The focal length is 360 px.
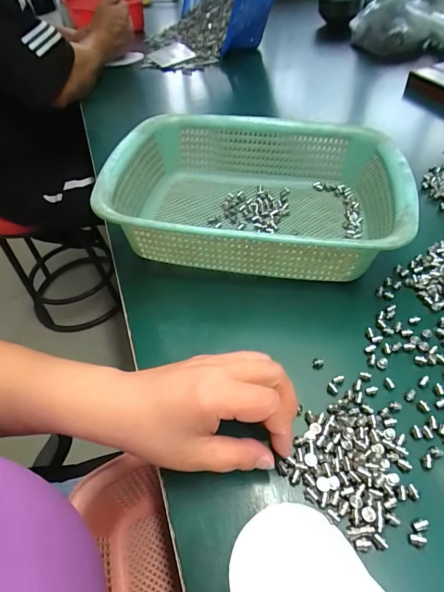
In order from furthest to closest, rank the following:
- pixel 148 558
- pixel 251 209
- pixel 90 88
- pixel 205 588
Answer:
pixel 90 88, pixel 251 209, pixel 148 558, pixel 205 588

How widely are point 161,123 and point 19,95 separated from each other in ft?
1.555

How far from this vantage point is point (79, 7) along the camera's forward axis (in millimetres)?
1053

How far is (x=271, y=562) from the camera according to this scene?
0.707 feet

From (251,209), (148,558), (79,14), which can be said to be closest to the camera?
(148,558)

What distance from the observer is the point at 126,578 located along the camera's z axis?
32.2 centimetres

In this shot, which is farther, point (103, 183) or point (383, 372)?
point (103, 183)

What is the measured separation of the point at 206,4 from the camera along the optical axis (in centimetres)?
90.7

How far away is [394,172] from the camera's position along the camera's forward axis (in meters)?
0.362

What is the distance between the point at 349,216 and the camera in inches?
16.16

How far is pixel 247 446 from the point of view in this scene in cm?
22.8

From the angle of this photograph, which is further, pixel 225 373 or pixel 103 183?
pixel 103 183

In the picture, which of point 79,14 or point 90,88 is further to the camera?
point 79,14

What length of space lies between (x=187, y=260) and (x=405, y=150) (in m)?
1.824

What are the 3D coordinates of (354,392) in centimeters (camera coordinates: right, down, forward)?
(10.3, 7.5, 28.0)

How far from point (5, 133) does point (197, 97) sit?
1.511 feet

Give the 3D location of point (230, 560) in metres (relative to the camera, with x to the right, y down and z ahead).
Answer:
(0.005, 0.161, 0.218)

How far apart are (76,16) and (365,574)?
143.2cm

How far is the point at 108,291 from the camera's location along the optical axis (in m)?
1.408

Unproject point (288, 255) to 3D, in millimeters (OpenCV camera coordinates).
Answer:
(61, -37, 324)

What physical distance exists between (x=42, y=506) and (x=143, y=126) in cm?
39.4

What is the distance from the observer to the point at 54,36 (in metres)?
0.621

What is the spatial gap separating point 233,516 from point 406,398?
0.512 ft
